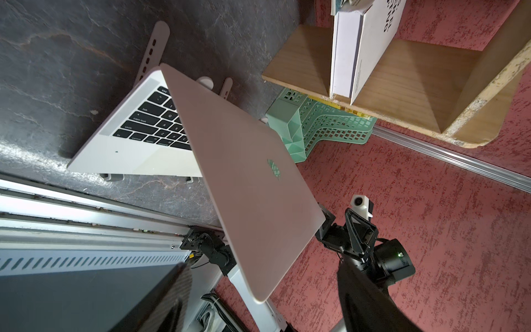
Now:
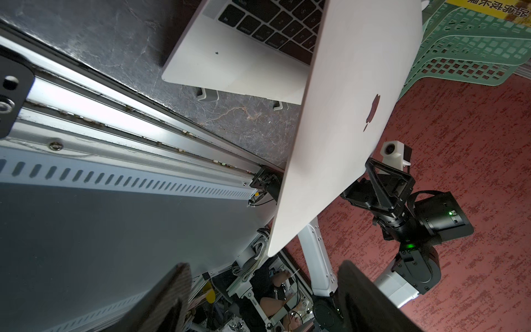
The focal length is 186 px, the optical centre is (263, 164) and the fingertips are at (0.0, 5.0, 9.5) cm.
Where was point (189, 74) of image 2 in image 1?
[95, 166]
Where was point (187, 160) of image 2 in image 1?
[102, 232]
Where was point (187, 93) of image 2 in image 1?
[97, 178]
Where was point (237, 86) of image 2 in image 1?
[144, 168]
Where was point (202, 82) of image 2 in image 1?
[108, 170]
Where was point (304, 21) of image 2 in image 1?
[181, 132]
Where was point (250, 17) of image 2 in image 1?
[137, 133]
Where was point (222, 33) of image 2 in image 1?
[117, 141]
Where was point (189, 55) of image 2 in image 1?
[92, 154]
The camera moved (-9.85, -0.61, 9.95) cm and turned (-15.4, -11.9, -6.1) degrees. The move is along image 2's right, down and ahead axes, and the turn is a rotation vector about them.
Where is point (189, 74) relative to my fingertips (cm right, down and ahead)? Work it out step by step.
Match in image 1: (95, 166)
Lens distortion: small
With the camera's turn undone = (95, 166) rotated by (15.4, 11.9, 6.1) degrees = (153, 104)
Disparity in x = 153 - 189 = -36 px
Pixels from centre = 153 - 263 = -110 px
Depth = (focal length · move right - pixels from centre · move ahead) / disparity = (186 · (-9.85) - (-110) · 9.95) / (-36) = (-1832.1 - (-1094.5)) / (-36) = -737.6 / (-36) = 20.5 cm
Right of the camera ≈ -8.2 cm
Down from the camera ≈ -9.3 cm
Offset = (right, down, depth) - fingertips = (-8.2, -9.3, 20.5) - (0.0, 5.0, 9.5) = (-8.2, -14.3, 11.0) cm
Between the fingers? no
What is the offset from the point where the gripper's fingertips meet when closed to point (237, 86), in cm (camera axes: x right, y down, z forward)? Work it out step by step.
Match in image 1: (144, 168)
Lens distortion: small
With the camera's turn undone = (144, 168) rotated by (15.4, 11.9, 6.1) degrees = (192, 109)
Disparity in x = 192 - 237 = -45 px
Pixels from centre = 192 - 263 = -71 px
Depth = (focal length · move right - pixels from centre · move ahead) / disparity = (186 · (-9.85) - (-71) · 9.95) / (-45) = (-1832.1 - (-706.45)) / (-45) = -1125.65 / (-45) = 25.0 cm
Right of the camera ≈ -3.5 cm
Down from the camera ≈ -9.7 cm
Offset = (right, down, depth) - fingertips = (-3.5, -9.7, 25.0) - (0.0, 5.0, 9.5) = (-3.5, -14.7, 15.5) cm
Between the fingers? no
